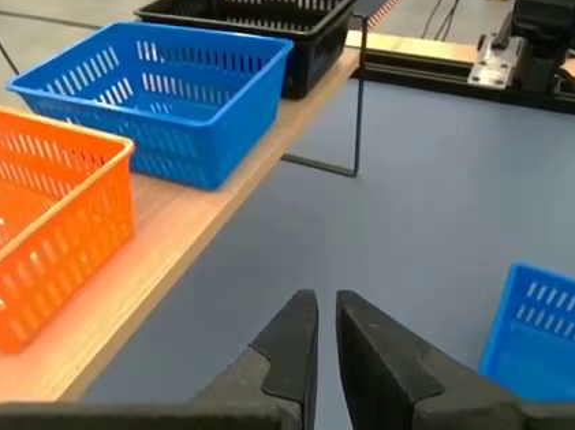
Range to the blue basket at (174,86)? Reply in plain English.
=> Around 346 mm.
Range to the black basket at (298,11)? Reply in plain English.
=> Around 390 mm.
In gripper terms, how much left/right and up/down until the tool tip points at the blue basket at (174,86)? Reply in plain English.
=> Roughly 98 mm to the left and 45 mm up.
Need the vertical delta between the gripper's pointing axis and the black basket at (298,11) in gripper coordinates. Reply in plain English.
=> 106 mm up in the wrist view.
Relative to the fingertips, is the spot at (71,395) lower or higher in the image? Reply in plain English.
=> In the image, the spot at (71,395) appears lower than the fingertips.
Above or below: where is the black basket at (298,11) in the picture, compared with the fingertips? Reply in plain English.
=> In the picture, the black basket at (298,11) is above the fingertips.
